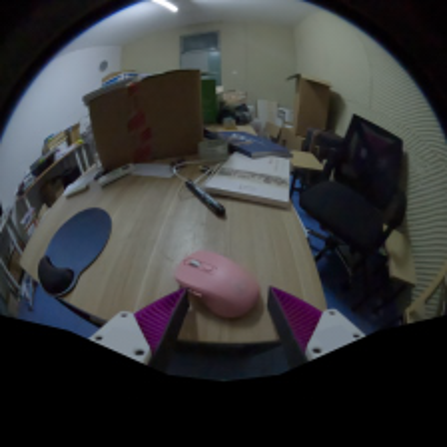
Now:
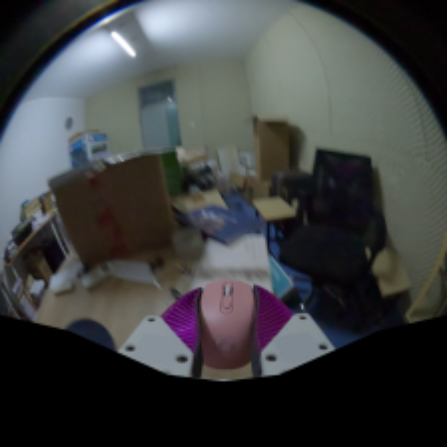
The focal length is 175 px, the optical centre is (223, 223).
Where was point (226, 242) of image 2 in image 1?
[251, 156]
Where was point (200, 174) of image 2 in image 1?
[236, 109]
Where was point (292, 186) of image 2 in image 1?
[324, 144]
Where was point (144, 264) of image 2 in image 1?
[166, 165]
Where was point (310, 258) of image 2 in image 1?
[329, 209]
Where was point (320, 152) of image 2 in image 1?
[356, 118]
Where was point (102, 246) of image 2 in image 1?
[127, 149]
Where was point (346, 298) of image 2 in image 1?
[353, 270]
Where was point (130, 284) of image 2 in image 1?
[147, 179]
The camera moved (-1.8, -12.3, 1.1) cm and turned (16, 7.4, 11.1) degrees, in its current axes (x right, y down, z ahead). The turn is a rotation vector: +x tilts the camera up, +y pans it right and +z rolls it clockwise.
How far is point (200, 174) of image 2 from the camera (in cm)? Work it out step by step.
Match in image 1: (236, 109)
Lens distortion: too large to triangulate
Estimated depth ~ 115.7 cm
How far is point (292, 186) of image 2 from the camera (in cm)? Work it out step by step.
Match in image 1: (324, 144)
Lens distortion: too large to triangulate
Estimated depth ~ 161.0 cm
